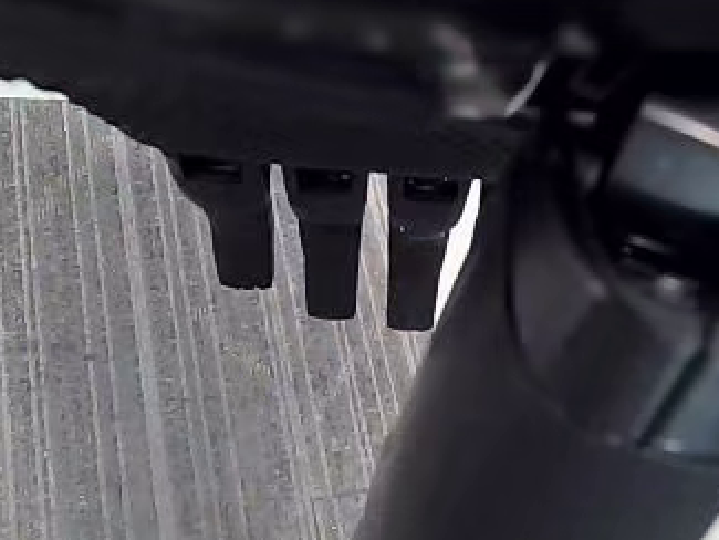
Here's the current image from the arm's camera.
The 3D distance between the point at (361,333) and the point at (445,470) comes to 62.8 cm.
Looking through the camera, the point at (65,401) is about 61.6 cm away.
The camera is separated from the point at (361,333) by 69.1 cm.
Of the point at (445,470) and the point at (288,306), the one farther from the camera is the point at (288,306).
